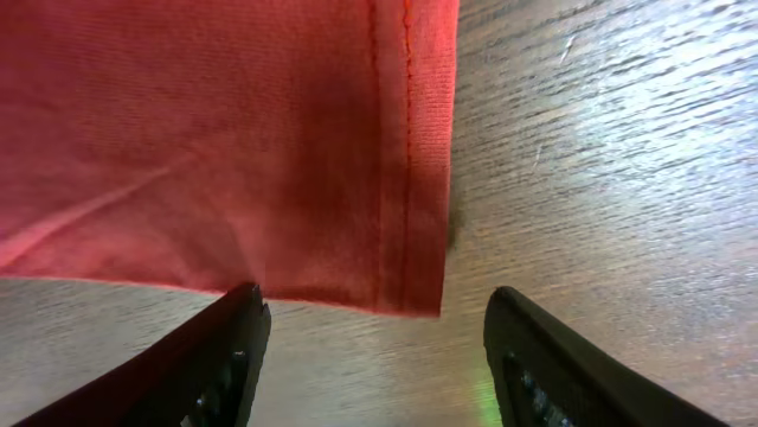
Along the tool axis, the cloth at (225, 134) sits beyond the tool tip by 14 mm.
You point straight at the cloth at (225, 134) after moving 34 mm left and 51 mm up.
